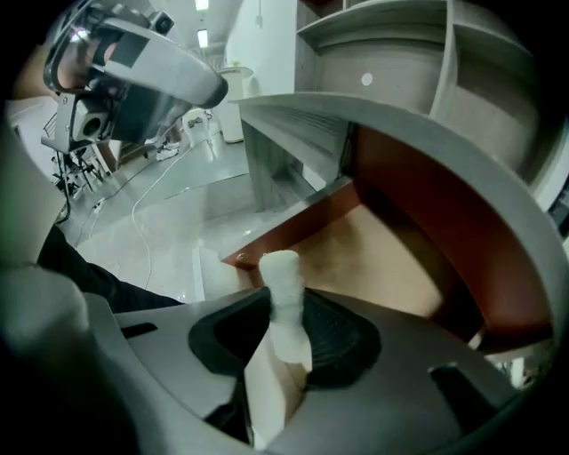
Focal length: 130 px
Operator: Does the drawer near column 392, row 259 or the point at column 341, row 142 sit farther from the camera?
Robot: the drawer near column 392, row 259
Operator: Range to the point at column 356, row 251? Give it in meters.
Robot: ~0.140 m
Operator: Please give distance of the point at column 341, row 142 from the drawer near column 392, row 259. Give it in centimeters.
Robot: ~13.0 cm
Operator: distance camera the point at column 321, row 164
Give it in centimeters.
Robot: ~14.4 cm
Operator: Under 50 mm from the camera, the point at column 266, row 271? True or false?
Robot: false
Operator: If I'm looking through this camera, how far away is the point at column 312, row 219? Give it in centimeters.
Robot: ~14.4 cm
